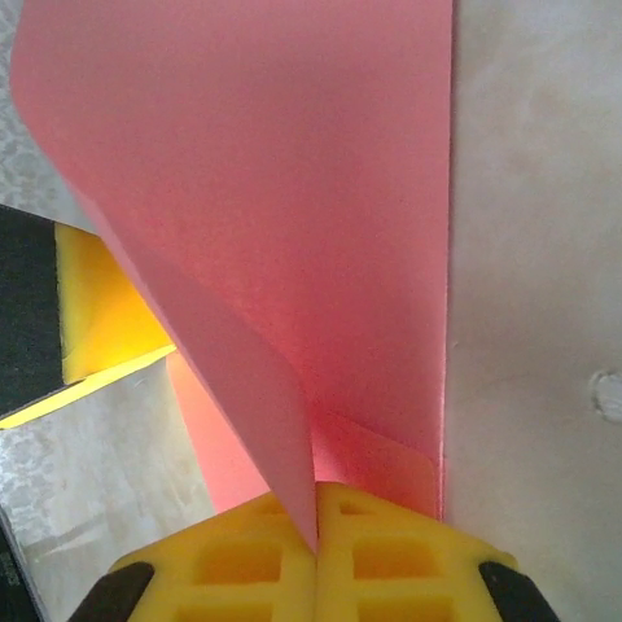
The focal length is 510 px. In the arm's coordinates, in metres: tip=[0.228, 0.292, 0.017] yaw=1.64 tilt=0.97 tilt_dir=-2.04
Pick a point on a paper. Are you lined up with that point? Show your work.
Paper: pixel (285, 169)
Where the gripper would land if lowered vertically: (349, 497)
Gap right in the image ≈ -0.014 m
Gap up in the image ≈ 0.065 m
Image right, in the arm's axes = (cos(yaw), sin(yaw)) = (cos(1.64), sin(1.64)) = (-0.069, 0.998)
Image up, in the arm's axes = (-sin(yaw), cos(yaw)) = (-0.998, -0.069)
Move = gap right · image right + gap up · image up = -0.014 · (-0.069, 0.998) + 0.065 · (-0.998, -0.069) = (-0.064, -0.018) m
Target = tip + move = (0.228, 0.292) + (-0.064, -0.018) = (0.164, 0.274) m
Length of the move = √((-0.064)² + (-0.018)²) = 0.066 m
Lined up (within 0.02 m)? 0.066 ≥ 0.02, so no
